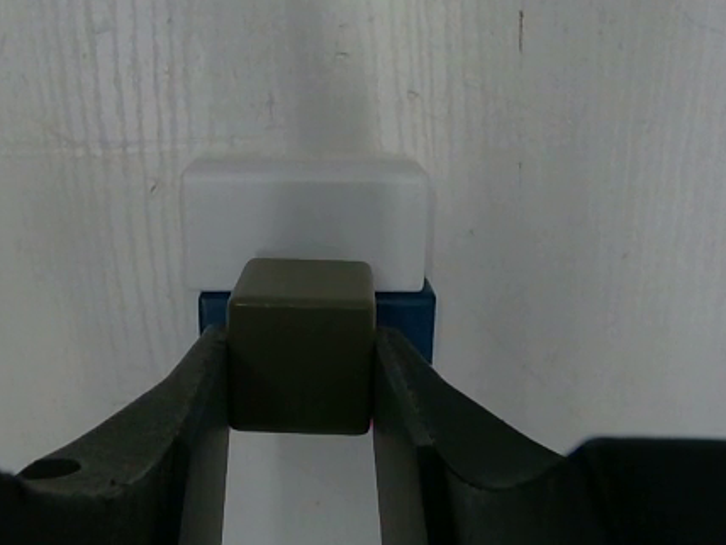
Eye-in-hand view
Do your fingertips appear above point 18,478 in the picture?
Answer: yes
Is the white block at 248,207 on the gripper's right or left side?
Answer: left
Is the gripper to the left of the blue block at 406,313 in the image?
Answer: yes
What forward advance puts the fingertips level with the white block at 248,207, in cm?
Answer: 2.5 cm
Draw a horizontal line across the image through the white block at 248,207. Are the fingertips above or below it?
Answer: below
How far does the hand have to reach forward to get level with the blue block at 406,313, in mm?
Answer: 10 mm
